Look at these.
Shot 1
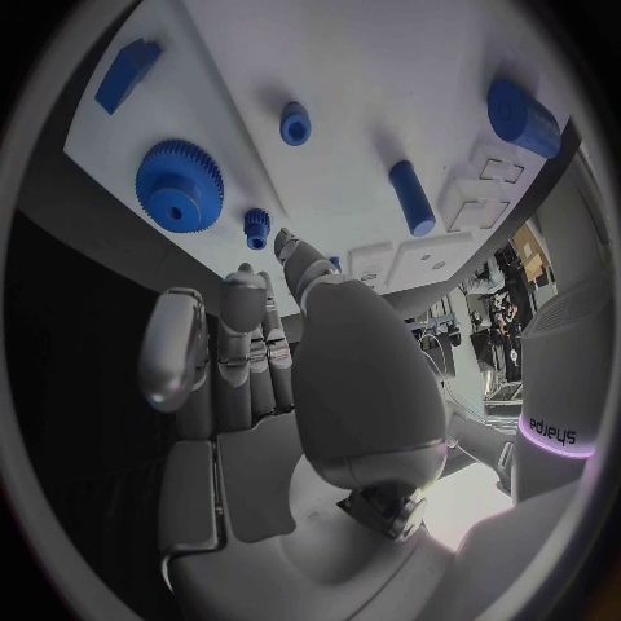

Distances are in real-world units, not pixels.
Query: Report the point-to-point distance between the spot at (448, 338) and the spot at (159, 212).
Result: Around 187.4cm
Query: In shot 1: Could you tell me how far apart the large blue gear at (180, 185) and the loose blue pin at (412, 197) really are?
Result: Around 13.1cm
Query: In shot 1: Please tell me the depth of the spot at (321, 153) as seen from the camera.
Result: Around 8.0cm
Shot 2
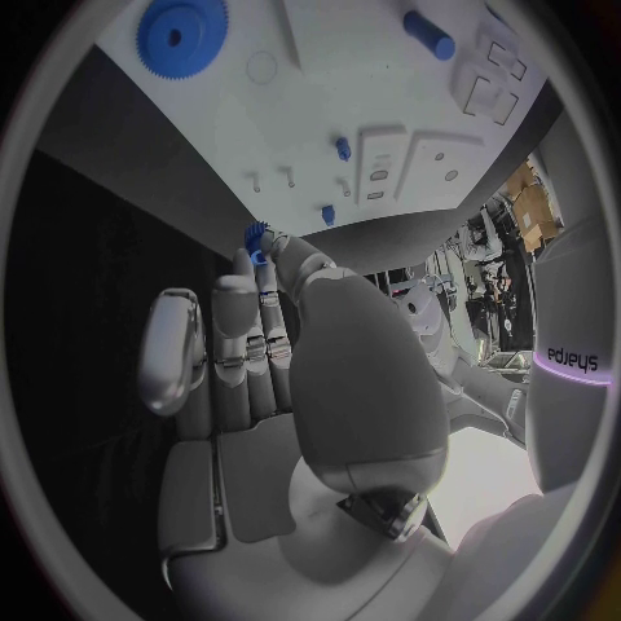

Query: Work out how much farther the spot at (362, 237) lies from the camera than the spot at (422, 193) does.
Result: Around 15.3cm
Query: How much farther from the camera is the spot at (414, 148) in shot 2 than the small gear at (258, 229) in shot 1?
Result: 2.1cm
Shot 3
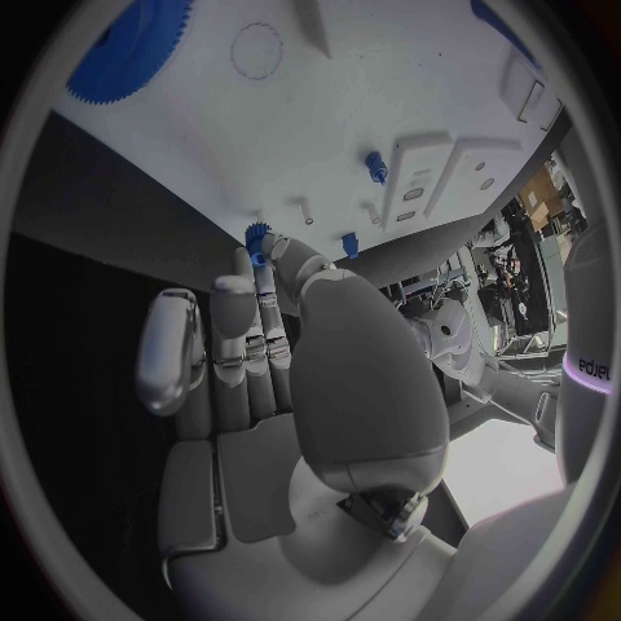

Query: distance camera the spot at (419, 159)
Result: Around 10.4cm
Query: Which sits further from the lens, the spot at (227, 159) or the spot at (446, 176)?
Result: The spot at (446, 176)
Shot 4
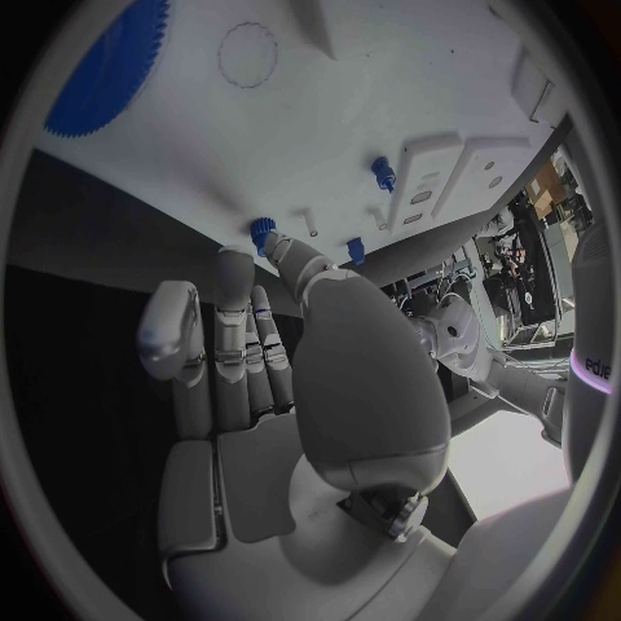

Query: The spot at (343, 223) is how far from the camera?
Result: Around 16.6cm
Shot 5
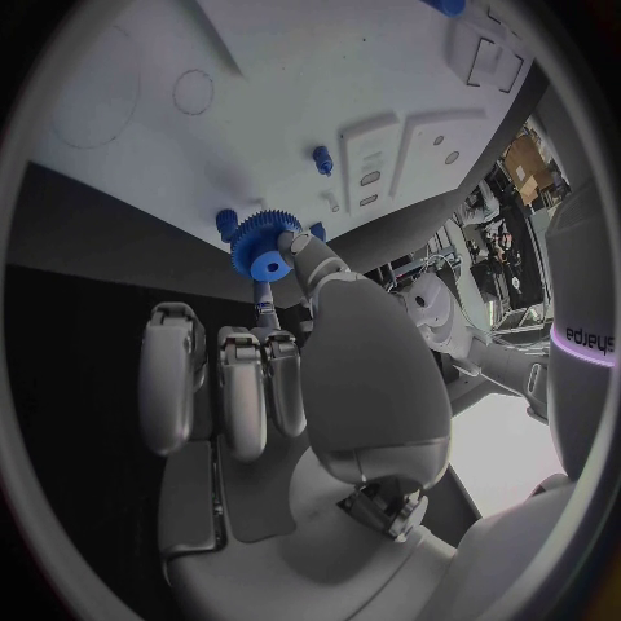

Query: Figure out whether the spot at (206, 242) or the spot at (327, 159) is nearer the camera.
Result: The spot at (327, 159)
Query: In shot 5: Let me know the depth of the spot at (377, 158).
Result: Around 13.4cm
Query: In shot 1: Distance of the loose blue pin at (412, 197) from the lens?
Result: Around 7.8cm
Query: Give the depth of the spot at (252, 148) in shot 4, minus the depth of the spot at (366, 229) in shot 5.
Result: -22.7cm
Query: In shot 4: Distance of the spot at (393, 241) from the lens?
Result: Around 24.0cm
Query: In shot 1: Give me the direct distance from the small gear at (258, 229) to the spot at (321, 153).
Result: Around 6.5cm
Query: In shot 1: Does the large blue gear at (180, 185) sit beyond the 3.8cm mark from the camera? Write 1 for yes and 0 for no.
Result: 1
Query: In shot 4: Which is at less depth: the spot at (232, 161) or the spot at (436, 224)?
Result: The spot at (232, 161)
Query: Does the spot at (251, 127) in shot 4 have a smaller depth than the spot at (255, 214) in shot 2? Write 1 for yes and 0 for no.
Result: 1
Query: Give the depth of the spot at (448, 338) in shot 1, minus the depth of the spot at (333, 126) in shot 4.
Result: 120.8cm
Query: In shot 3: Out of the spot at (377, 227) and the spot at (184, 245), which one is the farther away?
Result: The spot at (377, 227)
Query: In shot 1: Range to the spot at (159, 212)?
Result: Around 8.1cm
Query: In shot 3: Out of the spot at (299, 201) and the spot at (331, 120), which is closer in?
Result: The spot at (331, 120)
